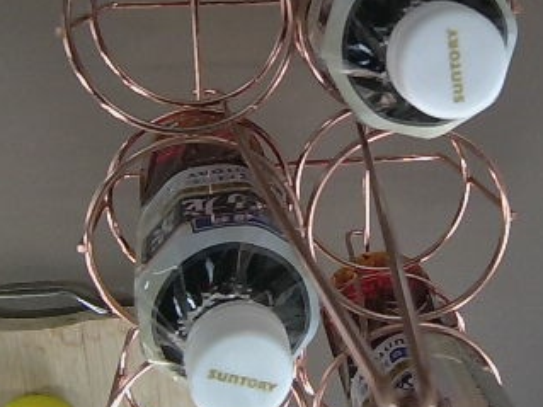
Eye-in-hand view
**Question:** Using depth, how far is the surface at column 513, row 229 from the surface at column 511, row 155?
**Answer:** 0.055 meters

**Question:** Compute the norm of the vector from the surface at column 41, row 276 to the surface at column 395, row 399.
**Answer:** 0.416 meters

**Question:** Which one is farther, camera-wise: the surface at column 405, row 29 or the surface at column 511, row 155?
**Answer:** the surface at column 511, row 155

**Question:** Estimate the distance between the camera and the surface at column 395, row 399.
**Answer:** 0.204 meters

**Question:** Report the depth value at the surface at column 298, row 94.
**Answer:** 0.518 meters

